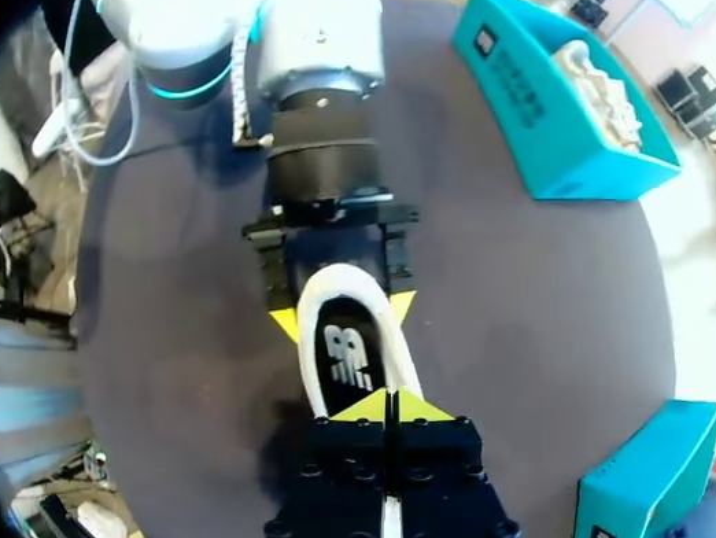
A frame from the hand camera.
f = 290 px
**Question:** Which has more distance from the camera: the black insole seen at (343, 358) or point (624, 250)?
A) point (624, 250) B) the black insole seen at (343, 358)
**Answer:** A)

**Question:** From where this photo was taken, how far away is point (314, 293)?
A) 35.5 centimeters B) 74.6 centimeters C) 16.9 centimeters D) 8.0 centimeters
**Answer:** C)

**Question:** Tell me the distance from the camera to point (294, 443).
A) 13.7 centimeters B) 24.3 centimeters
**Answer:** B)

**Question:** Give me the direct distance from the black insole seen at (343, 358) to point (166, 244).
A) 13.5 centimeters B) 24.1 centimeters
**Answer:** B)

